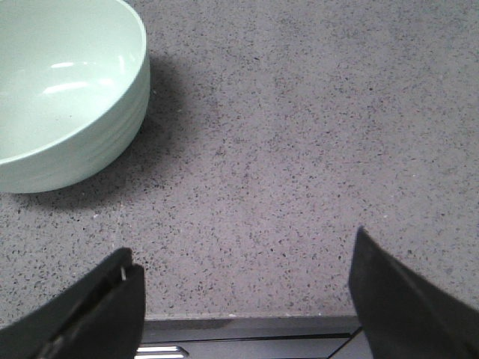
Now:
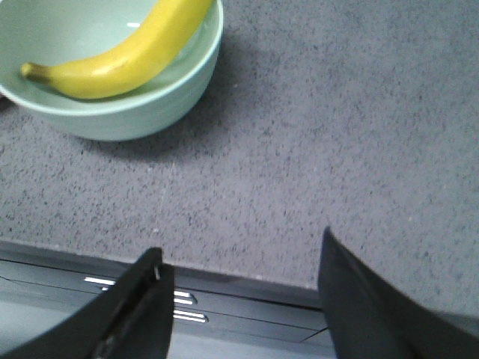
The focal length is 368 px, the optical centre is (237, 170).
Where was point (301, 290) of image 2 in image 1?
[282, 320]
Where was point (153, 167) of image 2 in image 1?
[99, 213]
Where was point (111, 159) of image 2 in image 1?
[51, 213]
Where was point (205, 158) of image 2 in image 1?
[156, 192]
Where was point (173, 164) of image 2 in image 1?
[121, 205]
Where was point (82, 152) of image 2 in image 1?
[19, 211]
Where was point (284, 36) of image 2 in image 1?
[222, 53]
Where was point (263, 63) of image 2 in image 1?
[206, 83]
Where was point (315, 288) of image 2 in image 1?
[298, 314]
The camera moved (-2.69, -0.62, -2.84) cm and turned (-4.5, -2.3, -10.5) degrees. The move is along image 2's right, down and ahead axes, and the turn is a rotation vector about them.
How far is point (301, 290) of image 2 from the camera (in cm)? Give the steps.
In image 1: (282, 320)
Lens distortion: small
Corrected for the turn = (282, 320) rotated by (4.5, 2.3, 10.5) degrees = (271, 295)
Shift in x = 271 − 301 = -30 px
Pixels from centre = 271 − 237 = 34 px
Depth = (focal length × move right − pixels from centre × move ahead) / shift = (368 × (-2.69) − 34 × (-2.84)) / (-30) = (-989.92 − (-96.56)) / (-30) = -893.36 / (-30) = 29.8 cm
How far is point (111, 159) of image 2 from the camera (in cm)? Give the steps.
In image 1: (51, 213)
Lens distortion: small
Corrected for the turn = (51, 213) rotated by (4.5, 2.3, 10.5) degrees = (68, 151)
Shift in x = 68 − 111 = -43 px
Pixels from centre = 68 − 237 = -169 px
Depth = (focal length × move right − pixels from centre × move ahead) / shift = (368 × (-2.69) − (-169) × (-2.84)) / (-43) = (-989.92 − 479.96) / (-43) = -1469.88 / (-43) = 34.2 cm
